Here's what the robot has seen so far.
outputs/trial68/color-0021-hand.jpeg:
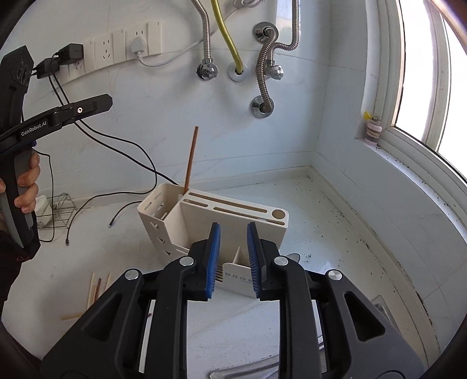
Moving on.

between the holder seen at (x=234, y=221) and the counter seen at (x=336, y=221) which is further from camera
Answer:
counter
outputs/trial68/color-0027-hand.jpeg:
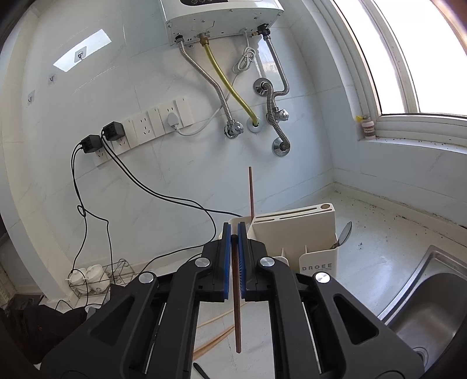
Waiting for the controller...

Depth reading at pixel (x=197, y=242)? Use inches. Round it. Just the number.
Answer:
23
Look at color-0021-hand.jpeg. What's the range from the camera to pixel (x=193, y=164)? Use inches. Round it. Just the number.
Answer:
20
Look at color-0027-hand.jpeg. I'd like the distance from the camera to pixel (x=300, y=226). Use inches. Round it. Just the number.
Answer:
12
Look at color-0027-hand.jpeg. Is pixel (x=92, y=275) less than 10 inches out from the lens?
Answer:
Nope.
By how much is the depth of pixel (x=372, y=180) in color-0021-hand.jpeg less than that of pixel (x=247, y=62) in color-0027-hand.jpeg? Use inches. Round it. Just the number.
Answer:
4
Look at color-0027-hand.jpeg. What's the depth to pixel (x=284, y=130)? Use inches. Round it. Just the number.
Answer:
22
